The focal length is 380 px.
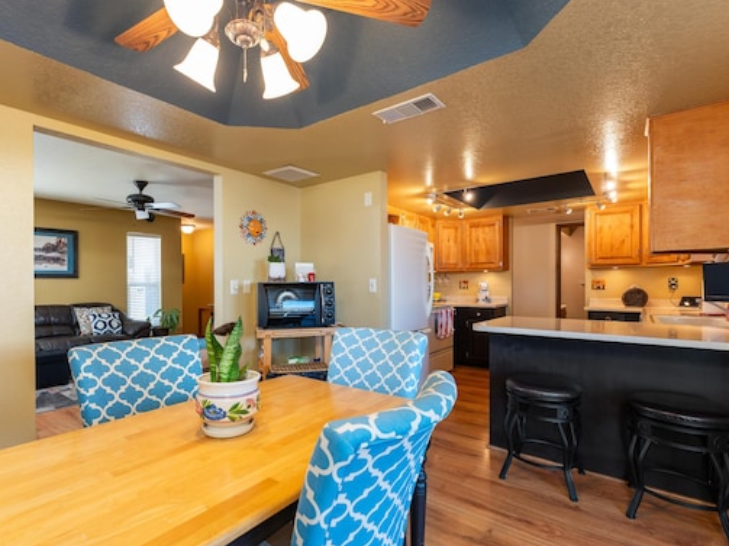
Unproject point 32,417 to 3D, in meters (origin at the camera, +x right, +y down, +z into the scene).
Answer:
(-1.98, 0.86, 2.11)

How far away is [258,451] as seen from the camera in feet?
3.50

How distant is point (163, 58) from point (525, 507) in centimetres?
303

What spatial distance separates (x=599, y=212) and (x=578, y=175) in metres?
1.52

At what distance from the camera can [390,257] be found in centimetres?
370

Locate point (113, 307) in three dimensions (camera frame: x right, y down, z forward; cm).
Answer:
(-374, 52, 541)

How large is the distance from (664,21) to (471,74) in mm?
714

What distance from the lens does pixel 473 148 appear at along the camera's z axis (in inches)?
119

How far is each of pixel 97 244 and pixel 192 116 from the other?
179 inches

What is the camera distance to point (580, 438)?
2.57 m

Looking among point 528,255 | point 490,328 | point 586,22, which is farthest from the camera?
point 528,255

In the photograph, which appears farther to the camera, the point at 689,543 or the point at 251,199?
the point at 251,199

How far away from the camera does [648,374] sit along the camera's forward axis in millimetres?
2418

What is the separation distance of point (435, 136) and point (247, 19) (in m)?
1.78

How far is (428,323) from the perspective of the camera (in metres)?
4.43

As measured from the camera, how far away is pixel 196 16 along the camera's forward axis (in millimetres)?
1074

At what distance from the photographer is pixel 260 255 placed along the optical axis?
11.9 ft

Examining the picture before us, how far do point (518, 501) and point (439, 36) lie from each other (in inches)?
94.9

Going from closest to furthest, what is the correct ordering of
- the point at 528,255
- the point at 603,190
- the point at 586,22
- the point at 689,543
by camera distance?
the point at 586,22, the point at 689,543, the point at 603,190, the point at 528,255

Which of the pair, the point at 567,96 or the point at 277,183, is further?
the point at 277,183

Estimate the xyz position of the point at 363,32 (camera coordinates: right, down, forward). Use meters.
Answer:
(-0.02, -1.20, 1.95)

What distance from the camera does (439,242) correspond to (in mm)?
6085
